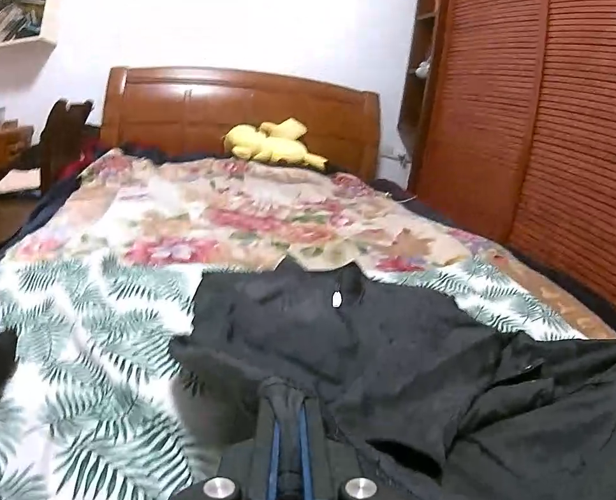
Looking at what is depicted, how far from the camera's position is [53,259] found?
2.289 ft

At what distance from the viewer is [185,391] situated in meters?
0.40

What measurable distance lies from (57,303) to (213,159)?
4.161 feet

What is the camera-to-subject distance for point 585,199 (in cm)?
96.1

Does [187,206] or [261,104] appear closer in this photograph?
[187,206]

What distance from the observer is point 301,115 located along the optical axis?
1990mm

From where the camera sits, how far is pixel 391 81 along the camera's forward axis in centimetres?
215.4

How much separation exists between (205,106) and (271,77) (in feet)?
1.25

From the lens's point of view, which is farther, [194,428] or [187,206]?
[187,206]

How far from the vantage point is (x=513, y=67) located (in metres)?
1.25

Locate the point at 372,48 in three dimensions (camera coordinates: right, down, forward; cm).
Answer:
(38.0, -119.0, 205.5)

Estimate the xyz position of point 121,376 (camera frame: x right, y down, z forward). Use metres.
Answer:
(-0.204, 0.133, 0.377)

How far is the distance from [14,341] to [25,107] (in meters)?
1.95

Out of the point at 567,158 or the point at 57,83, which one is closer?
the point at 567,158

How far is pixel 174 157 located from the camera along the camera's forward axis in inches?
66.03

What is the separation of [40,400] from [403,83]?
92.69 inches

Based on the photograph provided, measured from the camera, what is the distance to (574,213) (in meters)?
1.00

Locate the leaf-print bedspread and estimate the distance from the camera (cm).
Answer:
(90, 332), 47.1 cm

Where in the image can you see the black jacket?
[396,345]
